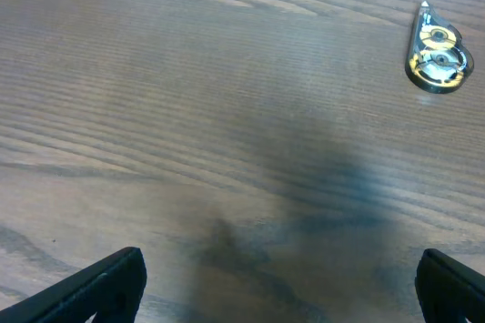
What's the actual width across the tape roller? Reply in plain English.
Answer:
It's about 5.5cm across.
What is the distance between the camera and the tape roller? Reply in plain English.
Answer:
About 22.5cm from the camera.
